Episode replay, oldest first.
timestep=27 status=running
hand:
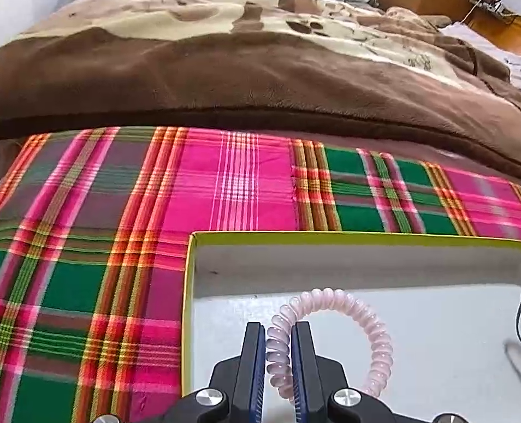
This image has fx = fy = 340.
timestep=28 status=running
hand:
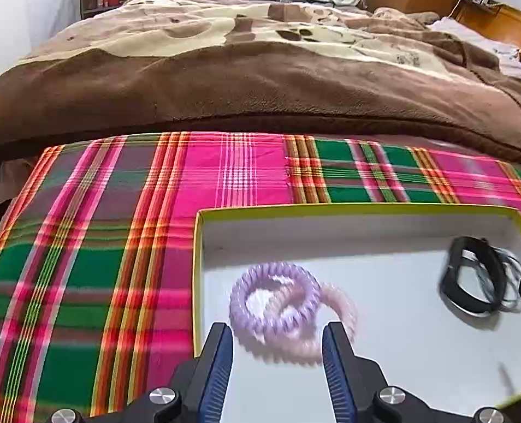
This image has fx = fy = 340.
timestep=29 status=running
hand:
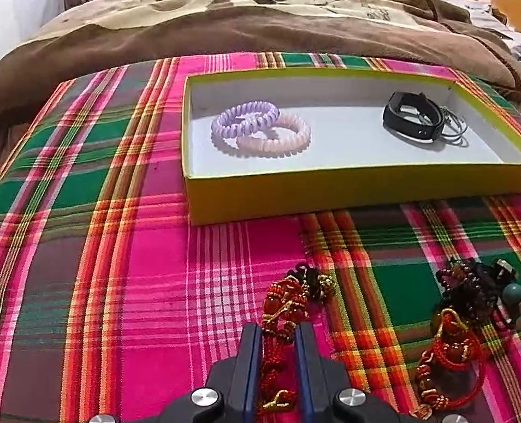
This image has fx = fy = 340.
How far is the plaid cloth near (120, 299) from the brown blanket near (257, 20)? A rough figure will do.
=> ~79 cm.
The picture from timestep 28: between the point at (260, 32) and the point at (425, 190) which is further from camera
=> The point at (260, 32).
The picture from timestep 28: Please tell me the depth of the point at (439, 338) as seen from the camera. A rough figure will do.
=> ~18 cm.
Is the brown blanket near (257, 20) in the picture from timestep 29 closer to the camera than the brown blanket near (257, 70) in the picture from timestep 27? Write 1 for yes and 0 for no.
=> 0
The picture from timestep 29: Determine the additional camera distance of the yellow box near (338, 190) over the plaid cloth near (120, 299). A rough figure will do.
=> ~3 cm.
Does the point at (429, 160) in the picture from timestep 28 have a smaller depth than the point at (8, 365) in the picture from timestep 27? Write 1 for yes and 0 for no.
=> 0
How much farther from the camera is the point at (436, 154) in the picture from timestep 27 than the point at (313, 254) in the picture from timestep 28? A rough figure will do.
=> 37 cm.
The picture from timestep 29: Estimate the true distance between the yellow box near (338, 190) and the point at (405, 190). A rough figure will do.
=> ~5 cm.
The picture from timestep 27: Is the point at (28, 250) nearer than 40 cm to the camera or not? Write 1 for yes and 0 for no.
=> 1
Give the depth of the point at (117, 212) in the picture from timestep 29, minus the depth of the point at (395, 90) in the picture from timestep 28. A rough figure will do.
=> -48 cm.
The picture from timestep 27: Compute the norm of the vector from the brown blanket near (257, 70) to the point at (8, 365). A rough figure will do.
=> ~58 cm.
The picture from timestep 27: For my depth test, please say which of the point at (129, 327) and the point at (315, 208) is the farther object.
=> The point at (315, 208).
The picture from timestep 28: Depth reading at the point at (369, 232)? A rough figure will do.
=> ~23 cm.
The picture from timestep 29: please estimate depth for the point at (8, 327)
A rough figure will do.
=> ~14 cm.
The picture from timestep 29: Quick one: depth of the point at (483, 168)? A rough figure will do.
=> ~19 cm.
